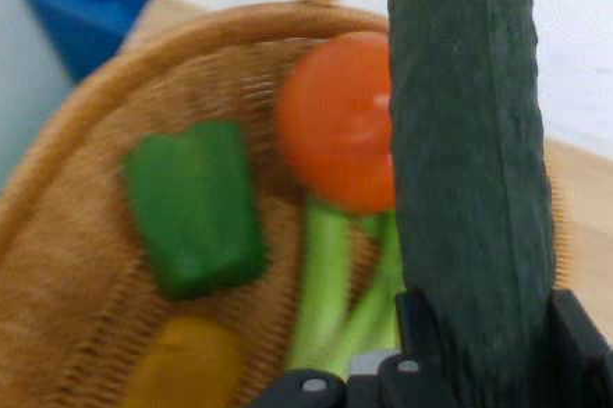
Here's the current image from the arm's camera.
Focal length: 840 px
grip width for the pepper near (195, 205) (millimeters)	60
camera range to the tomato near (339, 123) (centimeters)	40
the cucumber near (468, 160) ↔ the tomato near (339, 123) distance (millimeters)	216
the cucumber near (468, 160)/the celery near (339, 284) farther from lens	celery
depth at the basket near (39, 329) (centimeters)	43
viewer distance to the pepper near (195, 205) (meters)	0.41
